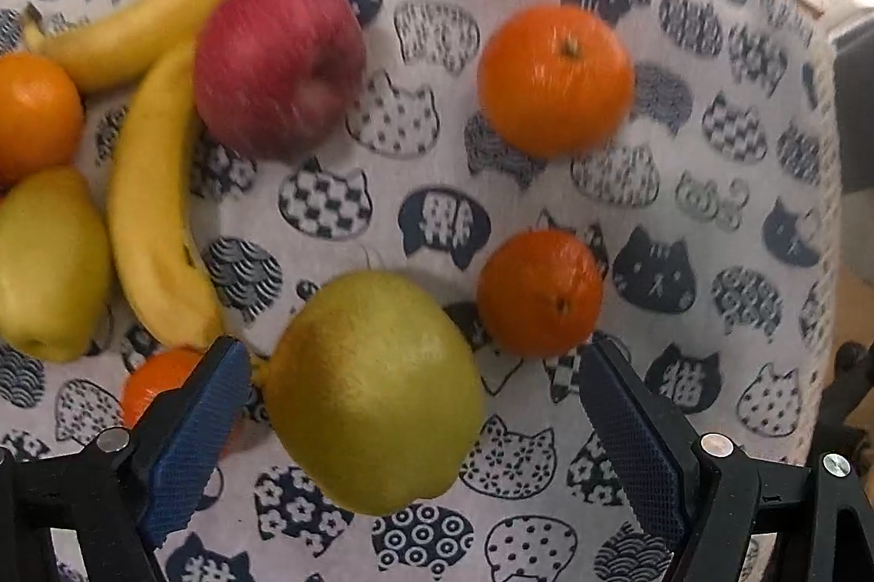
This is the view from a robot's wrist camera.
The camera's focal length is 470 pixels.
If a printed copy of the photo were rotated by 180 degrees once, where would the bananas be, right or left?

Right.

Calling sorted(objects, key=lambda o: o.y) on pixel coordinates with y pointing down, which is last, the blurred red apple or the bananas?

The bananas.

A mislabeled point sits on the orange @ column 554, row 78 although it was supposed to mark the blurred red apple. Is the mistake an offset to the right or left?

Right.

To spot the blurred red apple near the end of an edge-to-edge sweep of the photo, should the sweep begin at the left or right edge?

Right.

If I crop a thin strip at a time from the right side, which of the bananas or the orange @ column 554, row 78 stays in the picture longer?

The bananas.

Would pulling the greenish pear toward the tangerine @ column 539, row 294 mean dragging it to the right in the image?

Yes.

